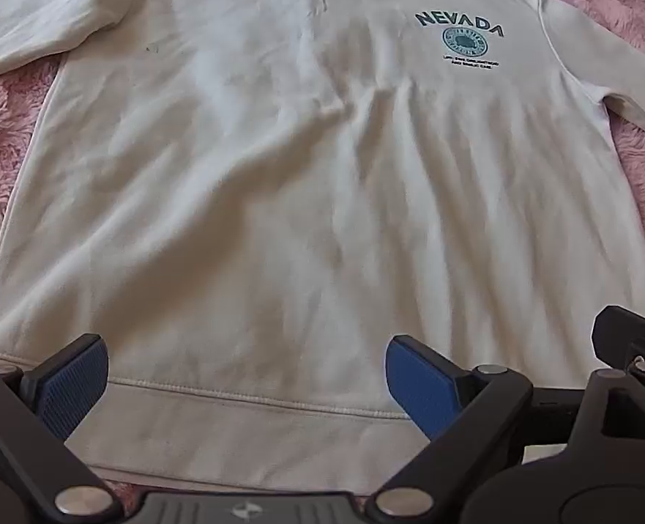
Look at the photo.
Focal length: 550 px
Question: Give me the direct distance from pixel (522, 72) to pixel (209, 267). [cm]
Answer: Roughly 36.0cm

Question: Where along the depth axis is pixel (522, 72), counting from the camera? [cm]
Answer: Roughly 48.4cm

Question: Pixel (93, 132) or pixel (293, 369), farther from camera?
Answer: Pixel (93, 132)

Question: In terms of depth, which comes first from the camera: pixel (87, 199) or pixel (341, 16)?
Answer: Pixel (87, 199)

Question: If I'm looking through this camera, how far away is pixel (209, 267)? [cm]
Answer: Roughly 31.9cm

